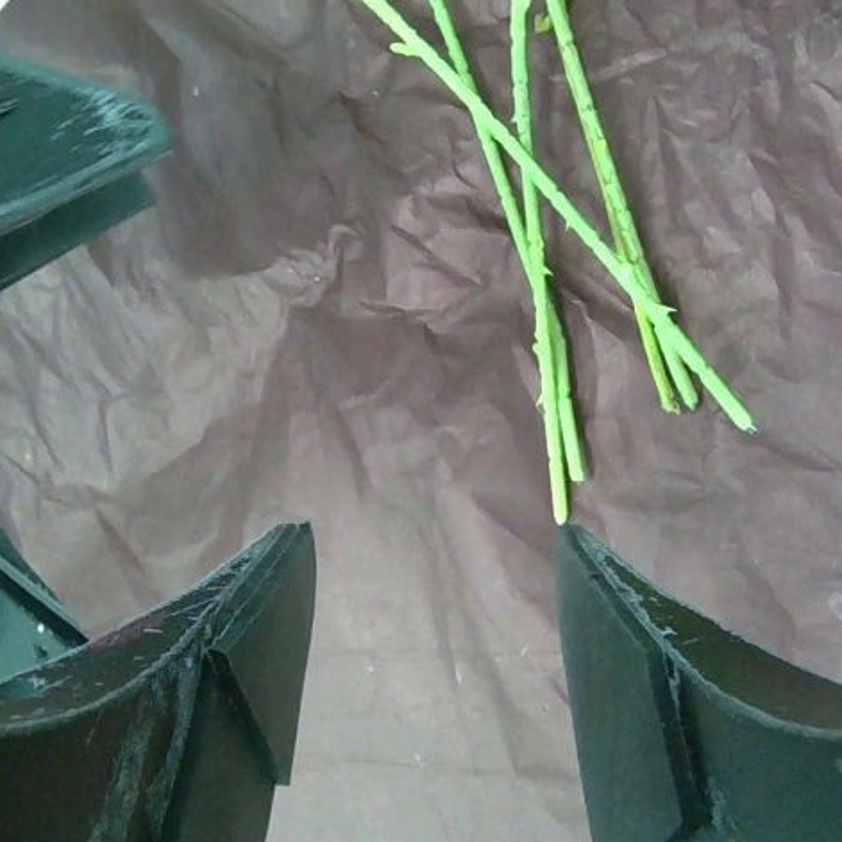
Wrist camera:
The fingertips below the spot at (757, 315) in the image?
yes
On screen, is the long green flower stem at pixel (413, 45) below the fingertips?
no
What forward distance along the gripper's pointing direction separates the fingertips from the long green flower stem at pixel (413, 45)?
21.6 cm
